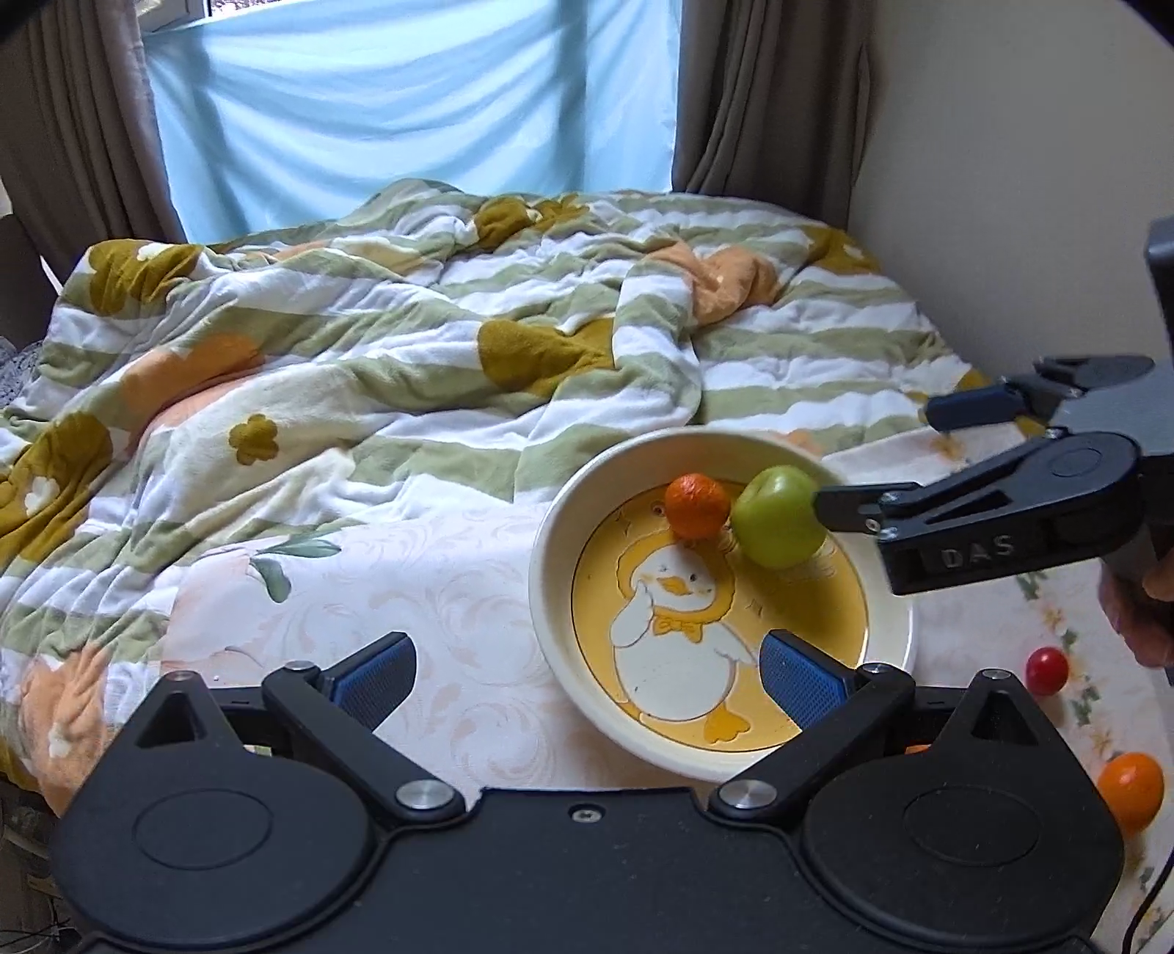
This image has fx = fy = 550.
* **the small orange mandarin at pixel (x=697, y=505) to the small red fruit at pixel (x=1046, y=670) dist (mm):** 236
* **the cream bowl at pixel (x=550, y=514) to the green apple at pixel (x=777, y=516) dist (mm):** 111
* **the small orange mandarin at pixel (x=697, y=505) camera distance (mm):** 273
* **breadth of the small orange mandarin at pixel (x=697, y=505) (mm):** 35
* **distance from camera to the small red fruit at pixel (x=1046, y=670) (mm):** 224
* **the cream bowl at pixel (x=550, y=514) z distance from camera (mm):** 265
